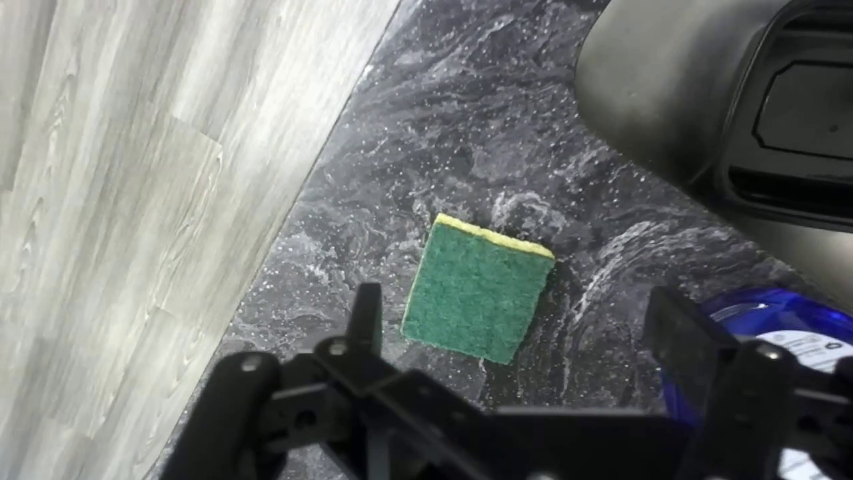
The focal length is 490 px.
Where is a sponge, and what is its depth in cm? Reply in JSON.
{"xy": [476, 293], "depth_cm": 28.4}
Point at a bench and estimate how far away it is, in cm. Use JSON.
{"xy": [460, 133], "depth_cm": 26.4}
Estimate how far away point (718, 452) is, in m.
0.07
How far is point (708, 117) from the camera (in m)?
0.38
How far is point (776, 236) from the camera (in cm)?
38.7
